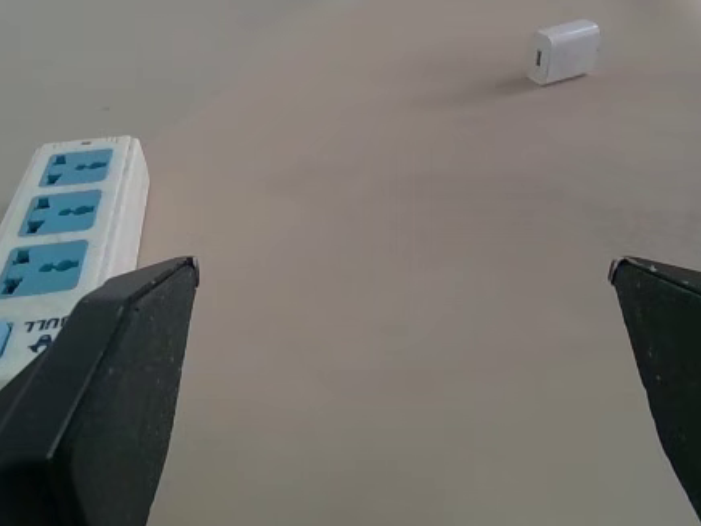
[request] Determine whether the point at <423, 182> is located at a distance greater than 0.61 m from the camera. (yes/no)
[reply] no
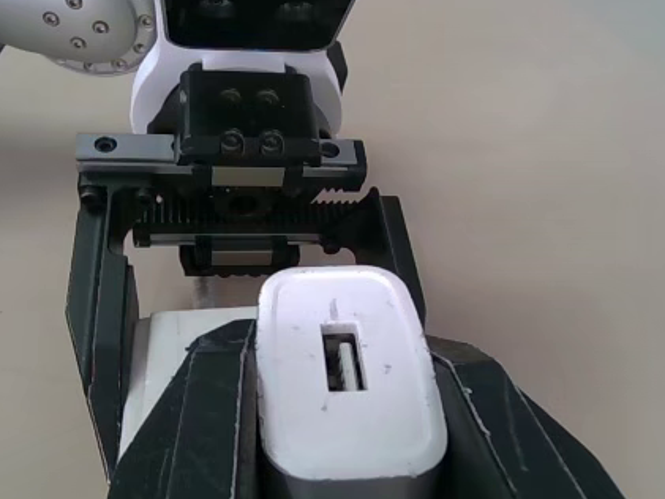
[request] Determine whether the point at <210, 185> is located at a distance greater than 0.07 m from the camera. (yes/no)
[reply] yes
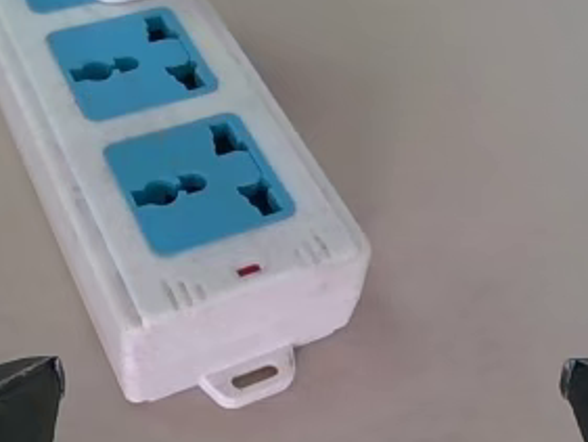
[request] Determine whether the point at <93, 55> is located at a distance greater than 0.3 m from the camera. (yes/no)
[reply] no
